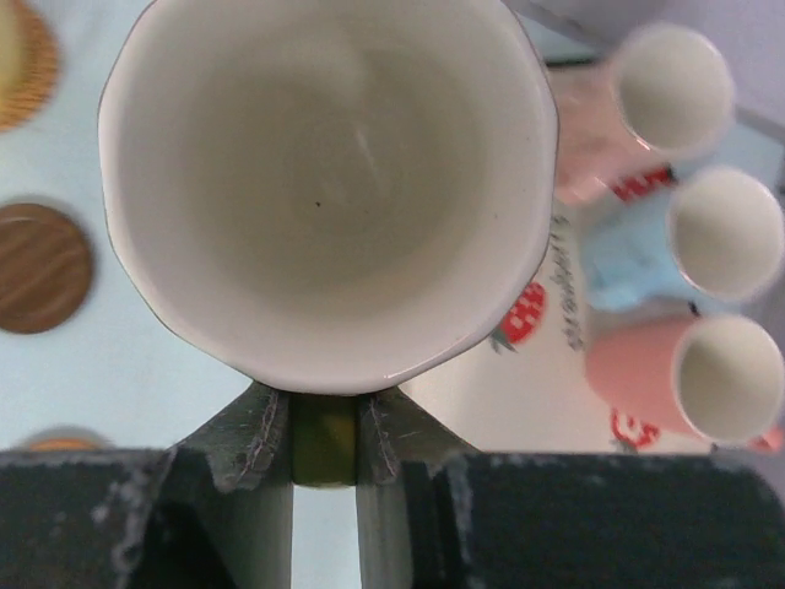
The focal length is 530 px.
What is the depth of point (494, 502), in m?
0.033
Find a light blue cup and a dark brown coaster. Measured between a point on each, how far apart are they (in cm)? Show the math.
Light blue cup: at (693, 246), depth ≈ 36.5 cm
Dark brown coaster: at (26, 264), depth ≈ 36.1 cm
Gap across the image ≈ 46.3 cm
Depth gap = 36.5 - 36.1 = 0.4 cm
Straight-line distance = √(gap across the image² + depth gap²) = √(46.3² + 0.4²) = 46.3 cm
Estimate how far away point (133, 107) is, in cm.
9.4
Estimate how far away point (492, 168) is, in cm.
10.1
